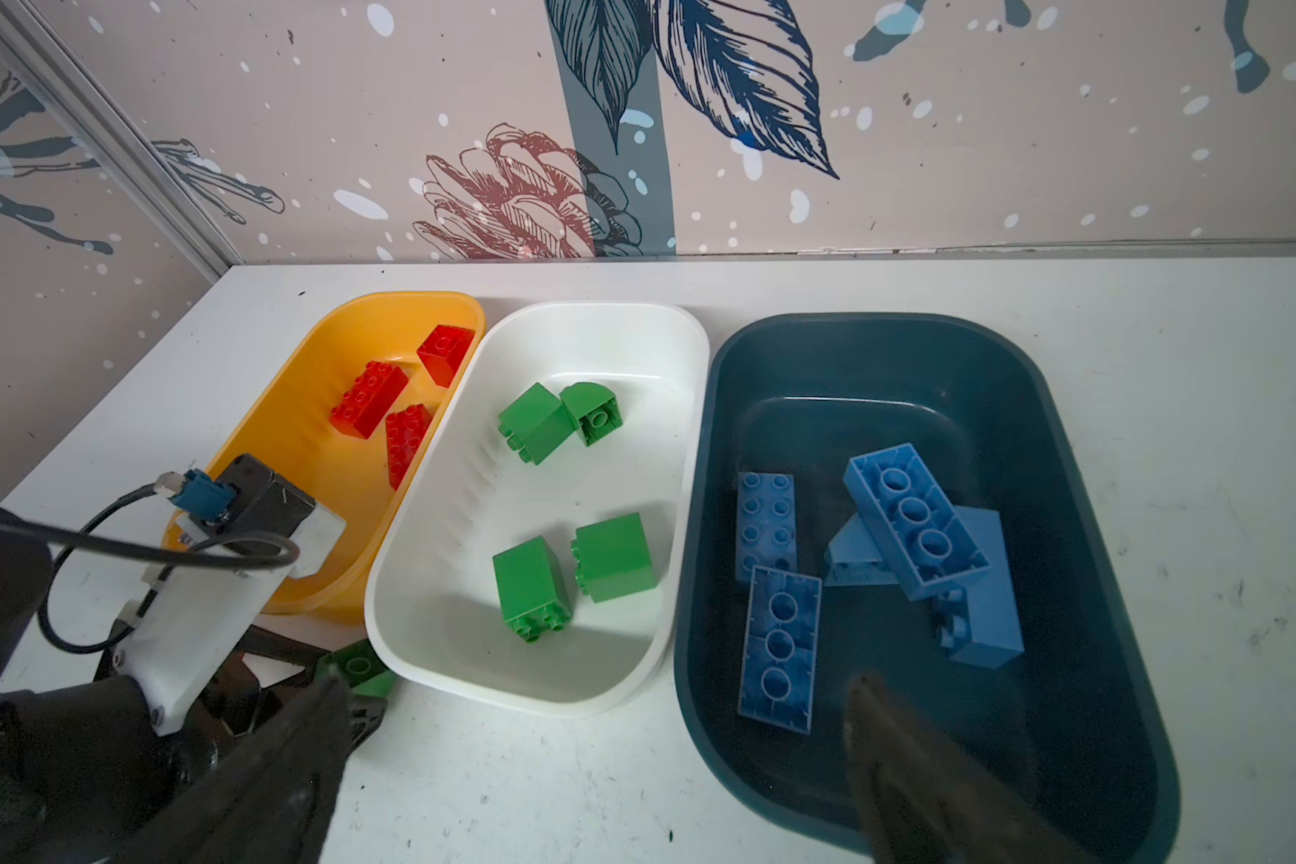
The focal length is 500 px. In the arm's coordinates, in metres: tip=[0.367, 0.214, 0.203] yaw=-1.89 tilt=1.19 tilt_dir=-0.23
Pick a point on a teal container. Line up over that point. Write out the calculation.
Teal container: pixel (1042, 406)
Spot straight below the gripper: (684, 799)
Error right in the picture ≈ 0.195 m
Error up in the picture ≈ 0.132 m
Picture right, in the arm's axes = (cos(yaw), sin(yaw)) = (cos(-1.89), sin(-1.89)) = (-0.314, -0.949)
Picture up, in the arm's axes = (-sin(yaw), cos(yaw)) = (0.949, -0.314)
Move = error right × picture right + error up × picture up = 0.195 × (-0.314, -0.949) + 0.132 × (0.949, -0.314) = (0.064, -0.227) m
New position = tip + move = (0.367, 0.214) + (0.064, -0.227) = (0.431, -0.013) m
Length of the move = √(0.064² + (-0.227)²) = 0.236 m
Lined up to begin with (within 0.02 m)? 0.236 ≥ 0.02, so no
